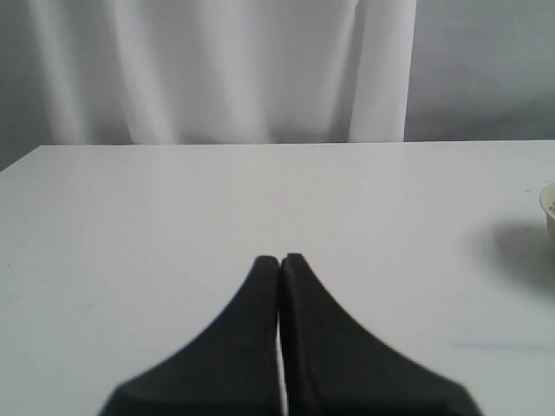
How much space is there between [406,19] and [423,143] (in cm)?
18.1

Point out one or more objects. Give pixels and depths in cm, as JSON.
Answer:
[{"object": "white table", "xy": [173, 199], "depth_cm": 51.8}]

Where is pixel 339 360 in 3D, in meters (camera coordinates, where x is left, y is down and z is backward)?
(-0.010, 0.026, -0.066)

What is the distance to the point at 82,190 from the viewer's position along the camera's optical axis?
0.55m

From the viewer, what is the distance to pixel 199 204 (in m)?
0.51

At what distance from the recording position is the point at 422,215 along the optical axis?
0.47m

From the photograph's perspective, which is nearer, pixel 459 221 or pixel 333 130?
pixel 459 221

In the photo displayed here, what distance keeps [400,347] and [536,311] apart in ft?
0.37

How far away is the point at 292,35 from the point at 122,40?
0.805 ft

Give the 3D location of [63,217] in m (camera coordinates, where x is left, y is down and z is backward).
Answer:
(0.240, 0.033, -0.487)

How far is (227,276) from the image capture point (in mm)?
379

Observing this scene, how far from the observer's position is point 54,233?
0.46 m

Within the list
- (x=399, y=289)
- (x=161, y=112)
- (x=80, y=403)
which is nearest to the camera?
(x=80, y=403)

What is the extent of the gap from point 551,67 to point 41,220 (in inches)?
29.01

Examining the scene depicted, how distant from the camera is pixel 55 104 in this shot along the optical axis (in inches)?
26.49

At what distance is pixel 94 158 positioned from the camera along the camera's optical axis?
0.64 meters

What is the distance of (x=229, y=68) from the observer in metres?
0.65

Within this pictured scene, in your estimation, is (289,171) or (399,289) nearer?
(399,289)
